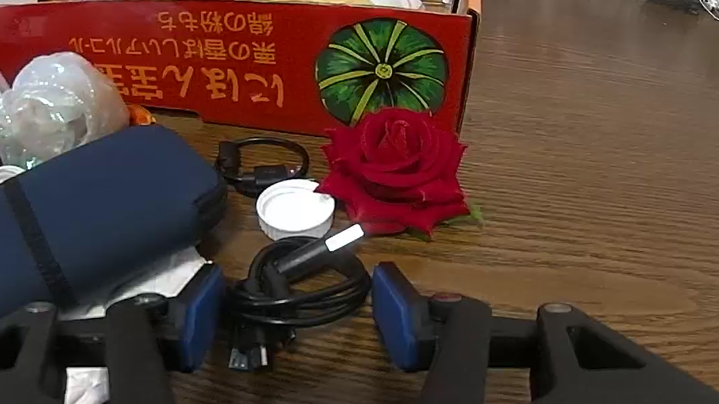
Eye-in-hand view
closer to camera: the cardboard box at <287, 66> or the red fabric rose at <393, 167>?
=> red fabric rose
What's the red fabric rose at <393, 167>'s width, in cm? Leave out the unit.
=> 5.0
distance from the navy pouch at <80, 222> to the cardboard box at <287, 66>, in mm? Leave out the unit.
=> 119
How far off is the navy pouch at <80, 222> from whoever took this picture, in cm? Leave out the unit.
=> 14.9
